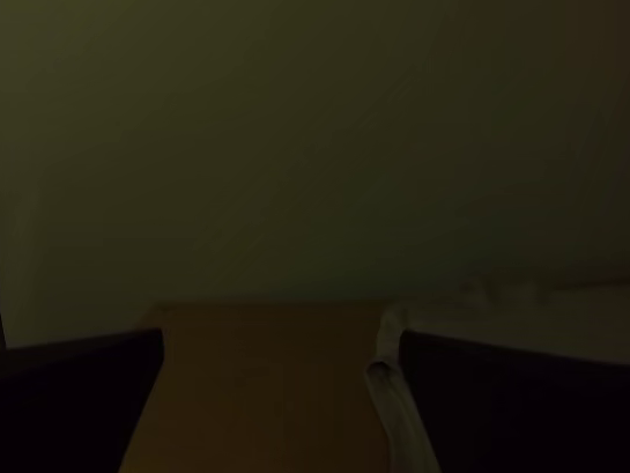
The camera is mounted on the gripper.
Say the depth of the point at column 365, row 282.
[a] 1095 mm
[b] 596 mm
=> b
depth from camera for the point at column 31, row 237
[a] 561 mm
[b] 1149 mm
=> a
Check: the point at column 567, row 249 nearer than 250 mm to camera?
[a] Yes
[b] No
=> b
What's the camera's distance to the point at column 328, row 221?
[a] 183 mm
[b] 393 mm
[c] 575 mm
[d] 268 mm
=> c
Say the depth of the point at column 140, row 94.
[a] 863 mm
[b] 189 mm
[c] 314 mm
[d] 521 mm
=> d
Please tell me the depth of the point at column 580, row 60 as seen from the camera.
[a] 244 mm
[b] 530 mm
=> b
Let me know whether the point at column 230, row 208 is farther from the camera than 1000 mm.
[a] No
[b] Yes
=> a
